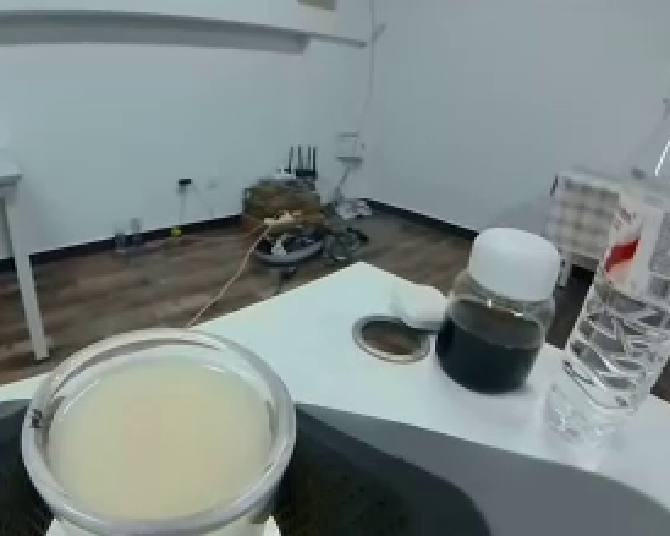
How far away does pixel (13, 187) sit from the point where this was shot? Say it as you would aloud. eighty-one centimetres
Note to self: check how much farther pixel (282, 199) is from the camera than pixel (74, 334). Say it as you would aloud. one hundred thirty-seven centimetres
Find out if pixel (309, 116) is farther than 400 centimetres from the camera no
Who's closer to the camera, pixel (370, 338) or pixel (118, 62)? pixel (370, 338)
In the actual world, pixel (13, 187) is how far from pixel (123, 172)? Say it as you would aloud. one hundred eighteen centimetres
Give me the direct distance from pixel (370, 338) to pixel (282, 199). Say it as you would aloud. two hundred forty-two centimetres
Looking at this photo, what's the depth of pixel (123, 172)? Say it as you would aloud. one hundred ninety-one centimetres
